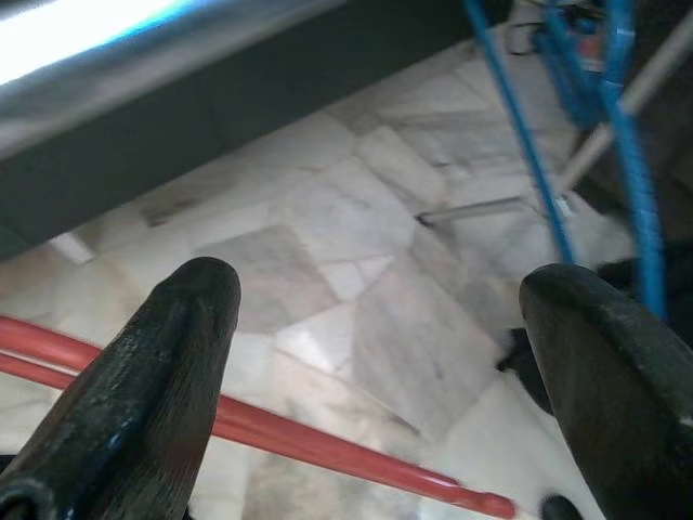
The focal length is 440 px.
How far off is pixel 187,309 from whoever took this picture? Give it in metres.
0.072 m

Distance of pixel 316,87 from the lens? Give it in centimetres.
84.7 cm

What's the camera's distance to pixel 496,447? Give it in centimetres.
80.7 cm

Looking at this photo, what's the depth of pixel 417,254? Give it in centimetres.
97.2 cm

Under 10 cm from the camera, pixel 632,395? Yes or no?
yes

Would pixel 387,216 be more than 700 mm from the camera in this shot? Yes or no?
yes

